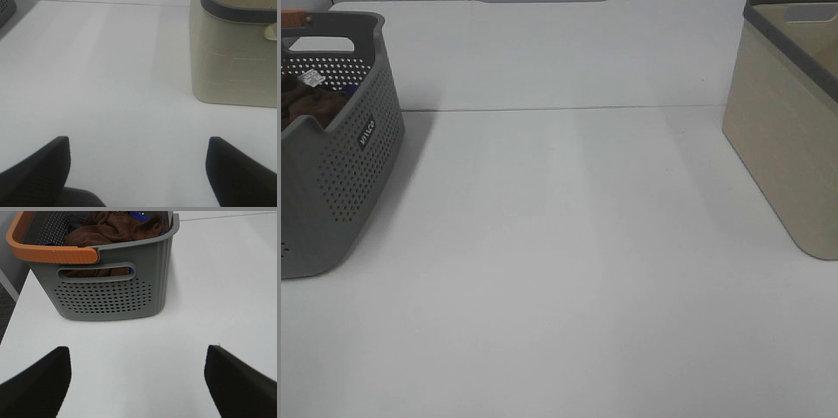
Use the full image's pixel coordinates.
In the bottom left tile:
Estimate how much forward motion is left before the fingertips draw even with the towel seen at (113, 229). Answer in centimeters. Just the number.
41
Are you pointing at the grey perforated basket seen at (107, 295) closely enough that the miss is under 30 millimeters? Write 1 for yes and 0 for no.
0
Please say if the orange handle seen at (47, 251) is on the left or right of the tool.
left
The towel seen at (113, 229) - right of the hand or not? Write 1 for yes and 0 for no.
0
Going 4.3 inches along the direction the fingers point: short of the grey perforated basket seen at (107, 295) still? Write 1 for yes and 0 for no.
1
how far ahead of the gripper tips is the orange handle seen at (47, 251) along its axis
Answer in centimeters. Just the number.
21
